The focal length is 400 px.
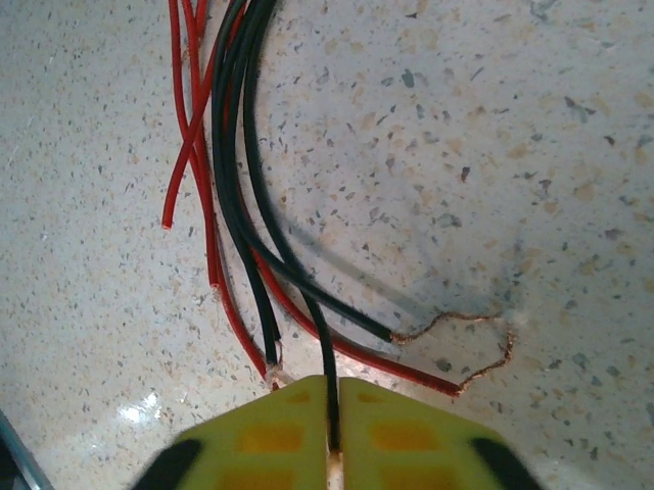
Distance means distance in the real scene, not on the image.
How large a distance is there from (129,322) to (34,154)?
5.03 inches

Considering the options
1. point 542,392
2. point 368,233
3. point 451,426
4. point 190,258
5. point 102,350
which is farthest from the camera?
point 102,350

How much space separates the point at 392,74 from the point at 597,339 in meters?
0.079

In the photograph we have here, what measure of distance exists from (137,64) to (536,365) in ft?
0.603

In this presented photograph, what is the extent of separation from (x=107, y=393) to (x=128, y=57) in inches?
6.17

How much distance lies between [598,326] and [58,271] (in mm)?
244

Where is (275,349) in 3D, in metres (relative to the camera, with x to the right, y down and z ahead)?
(-0.017, 0.032, 0.128)

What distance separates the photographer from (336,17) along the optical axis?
0.114m

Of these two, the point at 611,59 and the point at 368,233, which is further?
the point at 368,233

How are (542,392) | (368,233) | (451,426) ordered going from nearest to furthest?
(451,426)
(542,392)
(368,233)

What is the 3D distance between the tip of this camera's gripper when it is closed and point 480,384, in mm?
36

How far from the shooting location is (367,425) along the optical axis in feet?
0.227

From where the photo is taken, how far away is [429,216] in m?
0.102

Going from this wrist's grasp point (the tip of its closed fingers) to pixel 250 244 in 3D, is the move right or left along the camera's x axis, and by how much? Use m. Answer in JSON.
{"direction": "left", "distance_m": 0.026}

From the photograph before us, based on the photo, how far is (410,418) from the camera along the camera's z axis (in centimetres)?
7.1

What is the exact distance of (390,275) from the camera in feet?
0.355

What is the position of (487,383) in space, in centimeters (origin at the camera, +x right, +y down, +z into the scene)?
(3.8, 3.2, 9.5)

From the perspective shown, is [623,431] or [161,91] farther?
[161,91]

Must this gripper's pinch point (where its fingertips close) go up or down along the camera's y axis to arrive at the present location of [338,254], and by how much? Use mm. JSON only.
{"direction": "up", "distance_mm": 33}

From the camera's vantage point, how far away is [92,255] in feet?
0.642

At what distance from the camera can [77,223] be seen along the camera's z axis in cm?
20.3

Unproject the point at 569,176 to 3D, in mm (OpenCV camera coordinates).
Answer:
(51, -16, 84)

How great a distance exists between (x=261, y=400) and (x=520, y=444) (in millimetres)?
61

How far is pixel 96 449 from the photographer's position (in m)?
0.201

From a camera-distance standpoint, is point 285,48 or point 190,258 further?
point 190,258

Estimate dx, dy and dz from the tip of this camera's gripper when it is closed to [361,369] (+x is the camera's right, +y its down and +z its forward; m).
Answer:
(0.008, 0.000, 0.022)

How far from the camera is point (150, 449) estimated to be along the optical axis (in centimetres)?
17.5
